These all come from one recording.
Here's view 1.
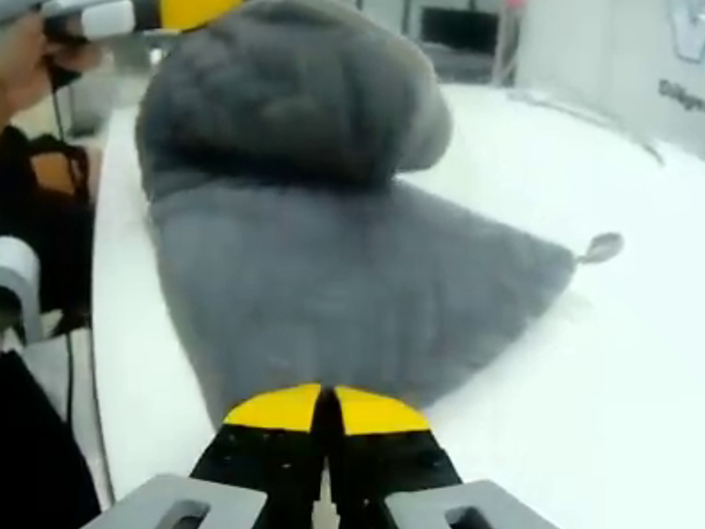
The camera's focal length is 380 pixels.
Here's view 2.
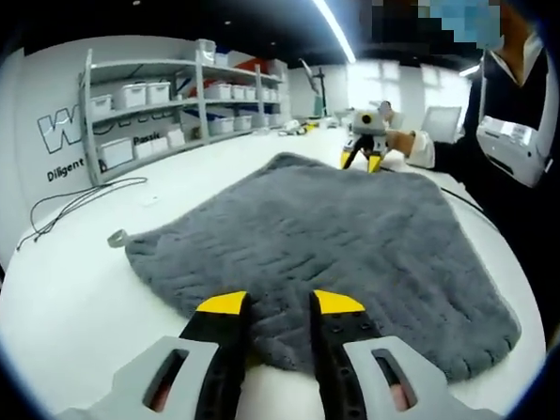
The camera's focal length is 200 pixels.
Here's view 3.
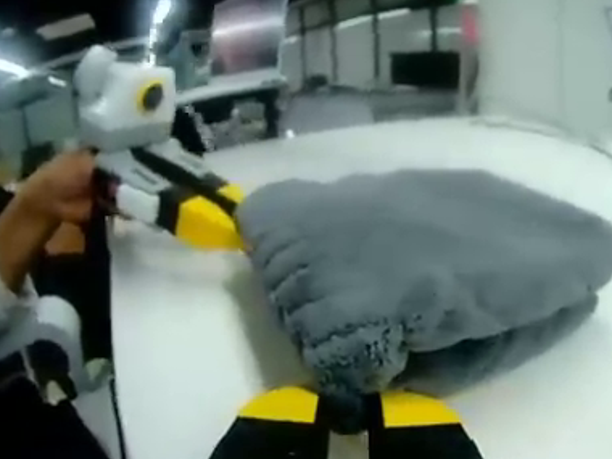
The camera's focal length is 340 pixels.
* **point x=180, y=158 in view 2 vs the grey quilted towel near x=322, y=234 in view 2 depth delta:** 25.5 inches.
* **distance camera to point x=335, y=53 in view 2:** 162.9 inches.
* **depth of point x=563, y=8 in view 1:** 79.4 inches.
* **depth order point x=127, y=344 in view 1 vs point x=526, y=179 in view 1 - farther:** Point x=526, y=179 in view 1.
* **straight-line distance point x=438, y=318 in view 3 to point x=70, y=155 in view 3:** 11.4 inches.
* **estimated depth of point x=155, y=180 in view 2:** 19.4 inches.
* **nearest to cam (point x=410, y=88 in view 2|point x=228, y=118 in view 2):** Point x=228, y=118 in view 2.
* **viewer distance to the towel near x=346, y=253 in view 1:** 6.7 inches.
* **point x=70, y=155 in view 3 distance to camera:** 9.2 inches.
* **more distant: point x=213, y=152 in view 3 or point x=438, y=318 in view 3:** Point x=213, y=152 in view 3.
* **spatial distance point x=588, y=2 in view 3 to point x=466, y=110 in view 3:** 58.4 inches.
